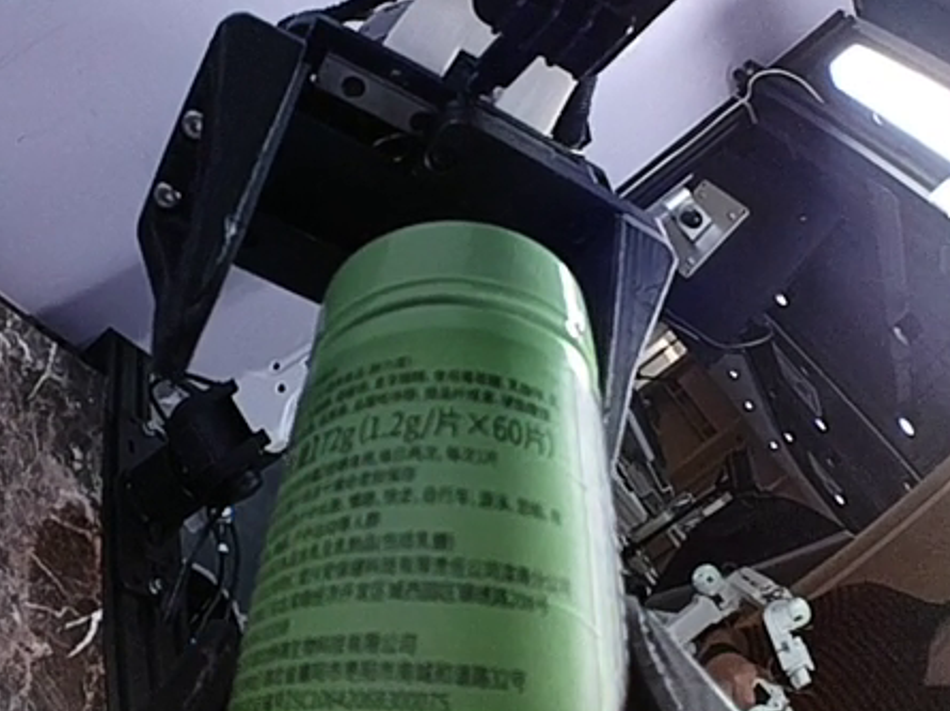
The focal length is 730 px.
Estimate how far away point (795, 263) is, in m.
0.730
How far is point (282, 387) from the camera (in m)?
0.546
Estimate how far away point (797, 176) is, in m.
0.763
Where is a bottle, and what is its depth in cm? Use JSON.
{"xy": [434, 628], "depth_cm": 6.5}
